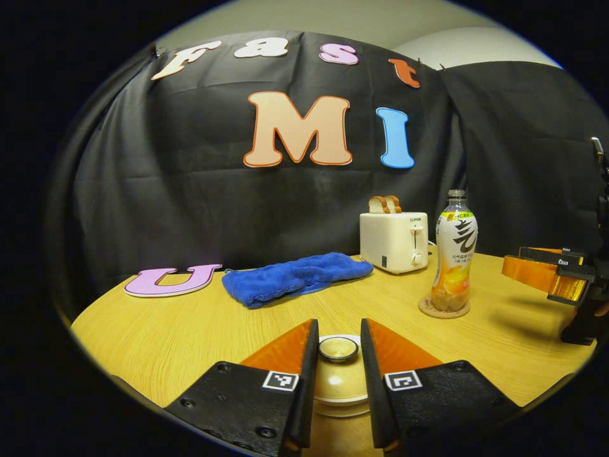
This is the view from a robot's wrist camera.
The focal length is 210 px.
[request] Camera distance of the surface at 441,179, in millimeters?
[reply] Estimated at 878 millimeters.
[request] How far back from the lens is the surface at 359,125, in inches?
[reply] The surface at 359,125 sits about 28.8 inches away.
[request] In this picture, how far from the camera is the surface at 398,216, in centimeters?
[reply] About 48.2 centimeters from the camera.
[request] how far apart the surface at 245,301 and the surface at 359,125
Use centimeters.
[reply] roughly 82.3 centimeters
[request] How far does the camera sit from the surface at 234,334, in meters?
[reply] It's 0.271 meters away.
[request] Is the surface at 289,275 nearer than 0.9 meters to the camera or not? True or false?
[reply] true
